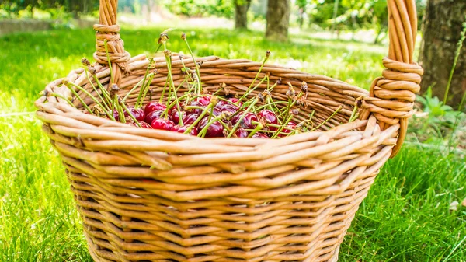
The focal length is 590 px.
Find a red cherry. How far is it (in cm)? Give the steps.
Pixel: (245, 120)
Edges: (231, 120), (258, 120)
Span in the image = 258 - 231 = 27 px
Physical span: about 2.3 cm
Depth = focal length * physical span / span in the image = 590 * 2.3 / 27 = 50.3 cm
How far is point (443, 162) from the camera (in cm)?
70.8
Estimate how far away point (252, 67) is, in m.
0.622
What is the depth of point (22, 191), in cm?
59.3
